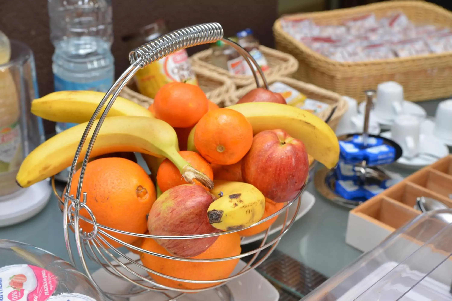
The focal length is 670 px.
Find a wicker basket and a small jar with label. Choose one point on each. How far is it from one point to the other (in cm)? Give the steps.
Wicker basket: at (309, 94), depth ≈ 104.5 cm
Small jar with label: at (161, 67), depth ≈ 96.1 cm
Offset in the image plane ≈ 22.5 cm
Depth offset = 104.5 - 96.1 = 8.4 cm
Straight-line distance = √(offset in the image plane² + depth offset²) = √(22.5² + 8.4²) = 24.0 cm
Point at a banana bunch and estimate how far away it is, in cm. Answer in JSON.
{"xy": [108, 143], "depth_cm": 63.9}
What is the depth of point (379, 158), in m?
0.84
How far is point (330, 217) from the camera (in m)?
0.83
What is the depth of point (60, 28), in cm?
100.7
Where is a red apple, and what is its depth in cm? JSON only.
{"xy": [276, 165], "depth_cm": 60.3}
